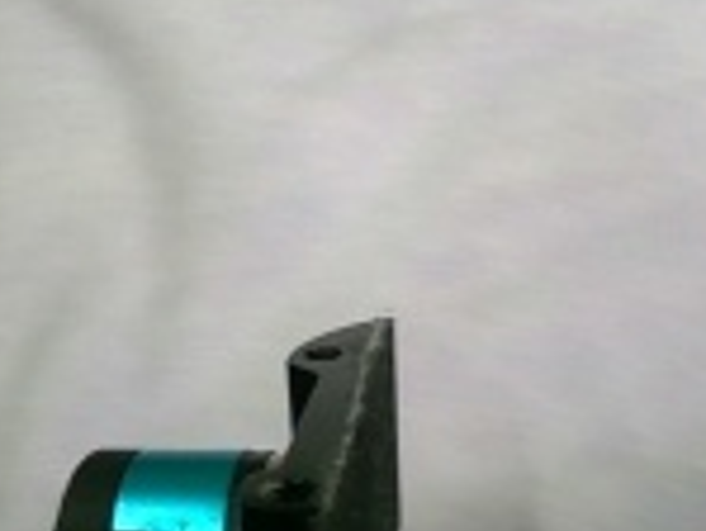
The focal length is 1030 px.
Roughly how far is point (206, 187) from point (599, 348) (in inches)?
3.10

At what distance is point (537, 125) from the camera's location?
18.3 centimetres

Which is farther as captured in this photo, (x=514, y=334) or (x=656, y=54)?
(x=656, y=54)

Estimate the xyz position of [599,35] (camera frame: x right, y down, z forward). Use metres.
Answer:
(0.047, -0.043, 0.195)

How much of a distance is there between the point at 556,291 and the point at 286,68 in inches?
3.05

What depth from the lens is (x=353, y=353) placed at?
0.096 meters

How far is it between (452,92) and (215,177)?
4.6 centimetres

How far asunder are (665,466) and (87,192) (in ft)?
0.383

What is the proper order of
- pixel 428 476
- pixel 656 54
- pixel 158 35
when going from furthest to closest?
pixel 158 35
pixel 656 54
pixel 428 476

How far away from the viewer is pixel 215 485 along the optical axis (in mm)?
82

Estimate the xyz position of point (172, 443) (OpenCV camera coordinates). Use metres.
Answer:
(-0.027, 0.027, 0.158)

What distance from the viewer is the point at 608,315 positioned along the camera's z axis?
0.508ft

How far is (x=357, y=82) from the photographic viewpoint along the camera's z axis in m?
0.200

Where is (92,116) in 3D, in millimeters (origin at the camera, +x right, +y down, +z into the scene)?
(-50, -28, 211)

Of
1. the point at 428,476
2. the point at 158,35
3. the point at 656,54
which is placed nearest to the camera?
the point at 428,476

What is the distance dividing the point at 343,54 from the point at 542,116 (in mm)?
44

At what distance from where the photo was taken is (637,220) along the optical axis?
16.5cm

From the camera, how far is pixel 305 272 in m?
0.174

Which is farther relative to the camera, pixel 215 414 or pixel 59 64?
pixel 59 64

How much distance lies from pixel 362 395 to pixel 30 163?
0.135 meters

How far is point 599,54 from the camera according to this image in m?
0.191

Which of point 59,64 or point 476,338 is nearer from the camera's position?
point 476,338

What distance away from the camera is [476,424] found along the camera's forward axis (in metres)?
0.148
